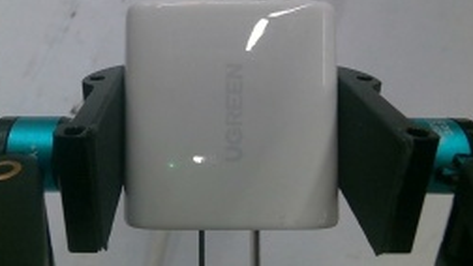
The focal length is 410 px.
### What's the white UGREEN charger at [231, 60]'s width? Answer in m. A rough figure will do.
Around 0.05 m.

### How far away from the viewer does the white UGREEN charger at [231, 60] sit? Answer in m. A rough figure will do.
Around 0.09 m.

